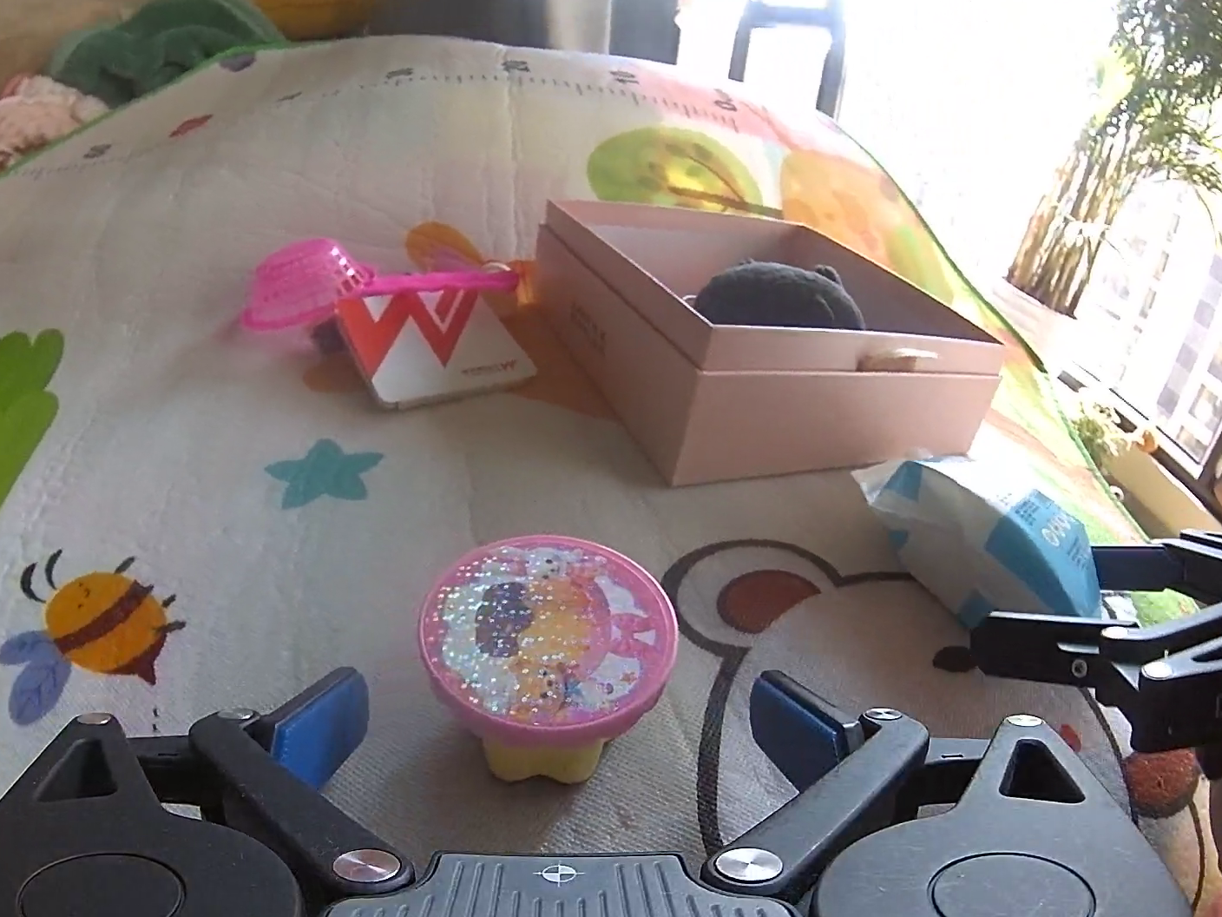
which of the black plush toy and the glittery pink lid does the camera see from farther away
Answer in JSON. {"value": "black plush toy"}
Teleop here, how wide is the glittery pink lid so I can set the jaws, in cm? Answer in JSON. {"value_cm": 5.4}
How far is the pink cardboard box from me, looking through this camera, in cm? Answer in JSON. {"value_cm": 23.2}
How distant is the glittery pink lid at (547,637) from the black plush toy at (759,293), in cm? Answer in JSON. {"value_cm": 22.5}
